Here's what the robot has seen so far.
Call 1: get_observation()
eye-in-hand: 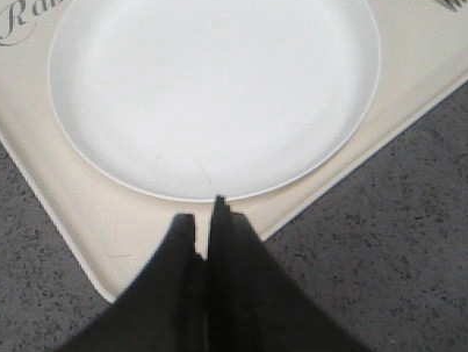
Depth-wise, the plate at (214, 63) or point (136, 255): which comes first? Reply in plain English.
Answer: The nearer one is point (136, 255).
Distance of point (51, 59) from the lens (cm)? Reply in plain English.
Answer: About 31.3 centimeters.
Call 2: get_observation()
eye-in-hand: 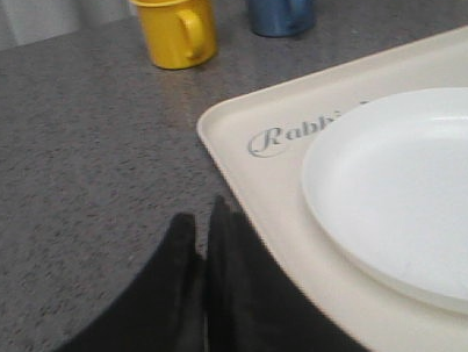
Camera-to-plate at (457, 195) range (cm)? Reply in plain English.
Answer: Looks like 33.2 centimeters.
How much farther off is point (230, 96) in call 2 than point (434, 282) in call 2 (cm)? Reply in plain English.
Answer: Estimated 18.4 centimeters.
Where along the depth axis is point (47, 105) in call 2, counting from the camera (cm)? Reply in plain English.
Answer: Somewhere near 50.7 centimeters.
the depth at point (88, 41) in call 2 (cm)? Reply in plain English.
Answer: Somewhere near 61.9 centimeters.
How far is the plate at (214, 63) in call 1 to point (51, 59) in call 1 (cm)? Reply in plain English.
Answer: About 9.2 centimeters, straight-line.
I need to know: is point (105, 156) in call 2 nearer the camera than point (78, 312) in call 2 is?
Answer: No
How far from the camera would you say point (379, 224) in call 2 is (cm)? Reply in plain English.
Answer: Its depth is about 32.2 centimeters.
